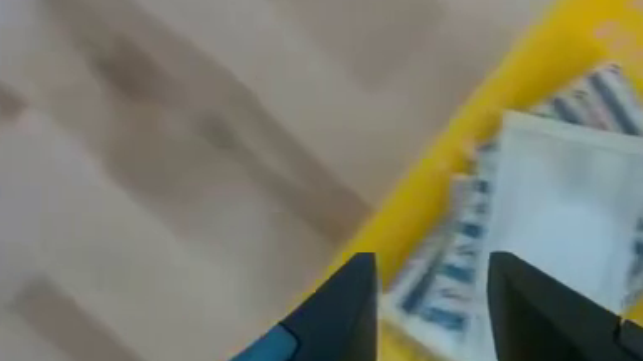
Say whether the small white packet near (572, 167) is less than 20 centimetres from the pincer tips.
yes
